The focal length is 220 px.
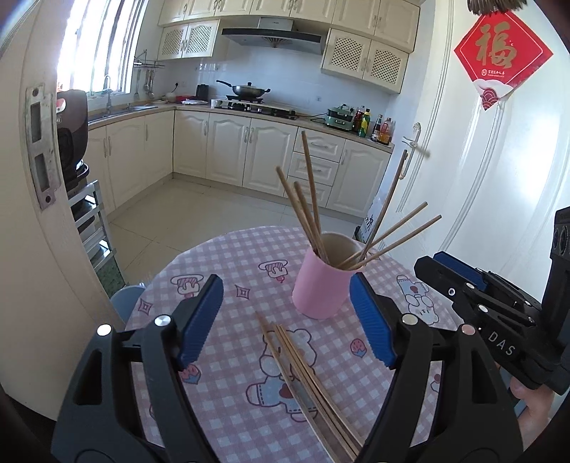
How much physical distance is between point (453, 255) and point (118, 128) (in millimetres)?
1909

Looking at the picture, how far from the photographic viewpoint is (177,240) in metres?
1.346

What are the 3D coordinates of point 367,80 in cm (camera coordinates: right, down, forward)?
(71.2, -123.1, 156.9)

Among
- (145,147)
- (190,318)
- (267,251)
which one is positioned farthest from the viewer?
(145,147)

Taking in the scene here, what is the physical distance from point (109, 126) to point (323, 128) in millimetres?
1619

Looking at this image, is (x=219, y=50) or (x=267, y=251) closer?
(x=267, y=251)

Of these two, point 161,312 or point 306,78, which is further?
point 306,78

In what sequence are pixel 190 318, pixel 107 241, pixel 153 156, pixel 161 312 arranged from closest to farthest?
pixel 190 318 < pixel 161 312 < pixel 107 241 < pixel 153 156

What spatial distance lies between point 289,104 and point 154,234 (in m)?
1.744

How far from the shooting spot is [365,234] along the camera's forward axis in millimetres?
1354

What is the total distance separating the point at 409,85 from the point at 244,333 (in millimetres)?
1996

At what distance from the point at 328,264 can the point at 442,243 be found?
0.482m

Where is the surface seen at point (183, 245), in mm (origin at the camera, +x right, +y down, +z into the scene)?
(-681, 169, 1334)

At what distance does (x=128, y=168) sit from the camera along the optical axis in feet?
4.449

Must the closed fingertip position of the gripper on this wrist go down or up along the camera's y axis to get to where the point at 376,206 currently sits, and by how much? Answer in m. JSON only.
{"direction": "up", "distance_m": 0.118}

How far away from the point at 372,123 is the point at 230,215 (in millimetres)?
1560

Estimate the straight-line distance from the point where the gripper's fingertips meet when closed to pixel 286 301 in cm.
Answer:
21.0

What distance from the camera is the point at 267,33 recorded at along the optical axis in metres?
1.352

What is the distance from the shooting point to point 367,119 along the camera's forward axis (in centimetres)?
167.3

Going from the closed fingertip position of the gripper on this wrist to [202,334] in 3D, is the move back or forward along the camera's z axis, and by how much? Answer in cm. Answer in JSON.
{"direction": "back", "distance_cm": 5.2}

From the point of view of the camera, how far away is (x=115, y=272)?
0.746 m

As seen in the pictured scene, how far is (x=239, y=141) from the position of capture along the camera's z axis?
5.919 ft

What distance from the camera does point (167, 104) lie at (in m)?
1.740

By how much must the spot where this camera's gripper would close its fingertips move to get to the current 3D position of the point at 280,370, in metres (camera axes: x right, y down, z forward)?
(-0.008, 0.148, 0.090)

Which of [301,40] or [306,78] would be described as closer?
[301,40]

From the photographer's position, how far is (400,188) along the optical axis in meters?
0.809

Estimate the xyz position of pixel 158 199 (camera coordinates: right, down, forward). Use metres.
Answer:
(-1.129, -0.175, 1.701)
